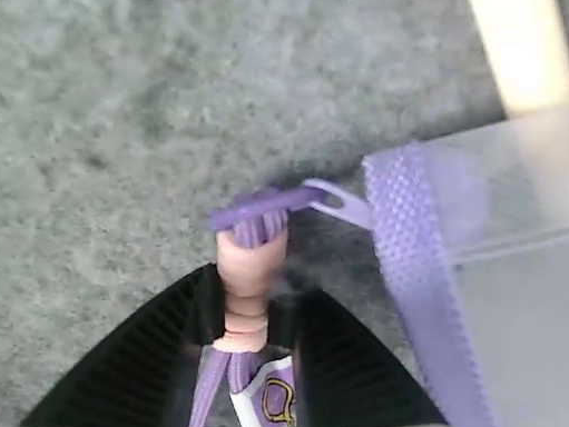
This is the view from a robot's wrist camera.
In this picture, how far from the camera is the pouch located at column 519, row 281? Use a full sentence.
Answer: The pouch located at column 519, row 281 is at a depth of 0.125 meters.
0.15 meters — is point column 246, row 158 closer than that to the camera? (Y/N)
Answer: Y.
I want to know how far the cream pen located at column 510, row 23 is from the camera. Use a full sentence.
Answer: The camera's distance to the cream pen located at column 510, row 23 comes out to 0.088 meters.
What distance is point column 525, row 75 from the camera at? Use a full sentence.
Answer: Looking through the camera, point column 525, row 75 is about 0.092 meters away.
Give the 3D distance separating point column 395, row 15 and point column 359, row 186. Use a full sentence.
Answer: Measured in 3D, the distance from point column 395, row 15 to point column 359, row 186 is 0.037 meters.
